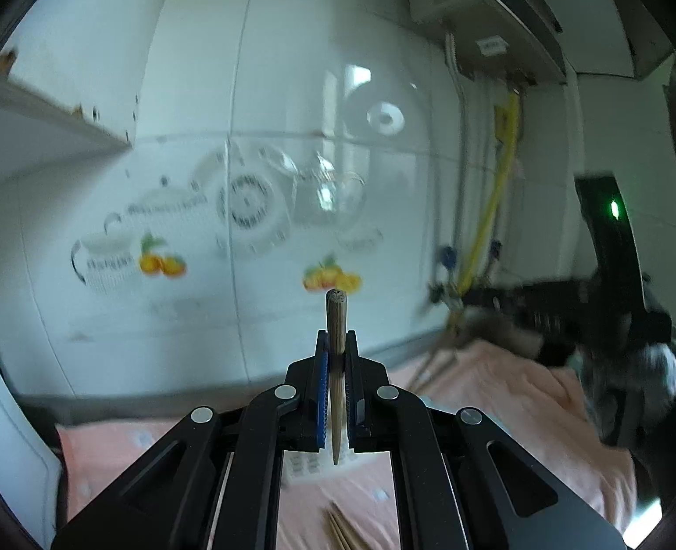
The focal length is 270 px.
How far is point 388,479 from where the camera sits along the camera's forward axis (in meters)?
0.331

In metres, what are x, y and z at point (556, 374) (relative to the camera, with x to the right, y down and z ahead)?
(0.494, 0.228, 0.429)

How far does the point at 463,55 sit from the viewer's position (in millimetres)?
355

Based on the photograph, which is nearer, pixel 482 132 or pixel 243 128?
pixel 243 128

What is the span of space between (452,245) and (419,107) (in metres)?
0.257

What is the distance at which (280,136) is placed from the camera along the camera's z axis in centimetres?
30.8

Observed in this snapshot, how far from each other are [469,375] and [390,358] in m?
0.231

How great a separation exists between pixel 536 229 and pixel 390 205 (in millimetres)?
422

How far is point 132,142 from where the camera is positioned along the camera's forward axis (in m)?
0.217

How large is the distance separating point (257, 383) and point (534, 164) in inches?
29.93

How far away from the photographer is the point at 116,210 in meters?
0.238

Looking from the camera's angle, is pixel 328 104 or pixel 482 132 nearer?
pixel 328 104

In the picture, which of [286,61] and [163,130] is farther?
[286,61]

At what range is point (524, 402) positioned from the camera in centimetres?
43.4

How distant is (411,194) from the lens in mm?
428

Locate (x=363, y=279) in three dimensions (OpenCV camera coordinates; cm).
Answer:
(4.1, 0.7, 43.6)

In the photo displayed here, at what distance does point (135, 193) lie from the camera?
0.245m
